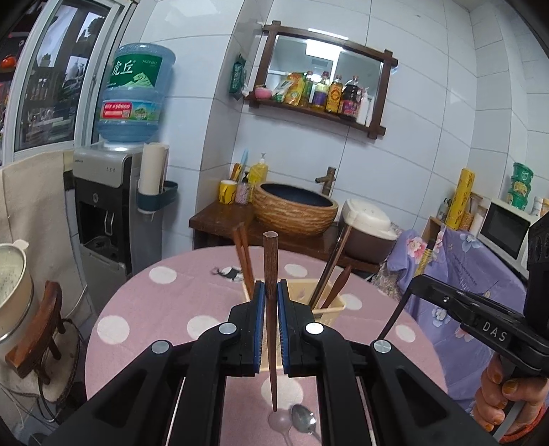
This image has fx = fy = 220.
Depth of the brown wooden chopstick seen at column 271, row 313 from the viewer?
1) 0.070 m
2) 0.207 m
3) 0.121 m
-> 3) 0.121 m
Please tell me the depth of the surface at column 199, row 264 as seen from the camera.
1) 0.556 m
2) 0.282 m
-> 1) 0.556 m
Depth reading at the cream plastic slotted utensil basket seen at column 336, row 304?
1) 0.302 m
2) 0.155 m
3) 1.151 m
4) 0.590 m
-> 1) 0.302 m
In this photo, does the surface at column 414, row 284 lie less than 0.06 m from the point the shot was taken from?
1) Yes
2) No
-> 2) No
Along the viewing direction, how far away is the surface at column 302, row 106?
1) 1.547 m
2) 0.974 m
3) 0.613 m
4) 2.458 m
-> 2) 0.974 m
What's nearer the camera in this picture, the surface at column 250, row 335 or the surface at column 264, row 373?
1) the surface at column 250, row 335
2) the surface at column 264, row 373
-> 1) the surface at column 250, row 335
